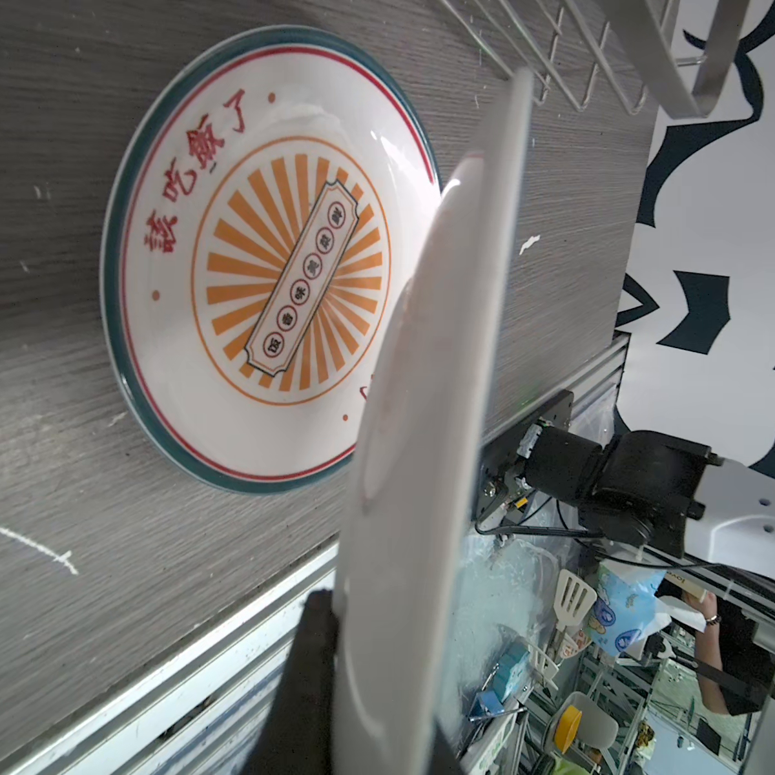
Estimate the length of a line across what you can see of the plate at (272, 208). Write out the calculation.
True size ≈ 16.3 cm
Edge pixels: (181, 467), (330, 35)
Size in the image = √((330 - 181)² + (467 - 35)²) = 457 px
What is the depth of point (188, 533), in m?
0.204
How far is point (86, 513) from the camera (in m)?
0.170
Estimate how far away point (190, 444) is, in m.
0.166
